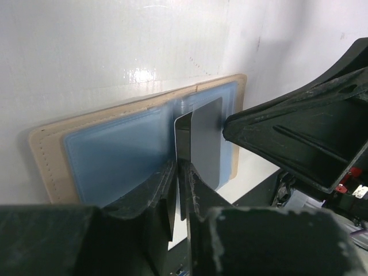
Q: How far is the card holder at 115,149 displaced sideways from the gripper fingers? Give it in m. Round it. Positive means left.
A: 0.04
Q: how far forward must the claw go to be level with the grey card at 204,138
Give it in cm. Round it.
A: 3
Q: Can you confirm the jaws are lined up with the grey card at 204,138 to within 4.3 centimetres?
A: Yes
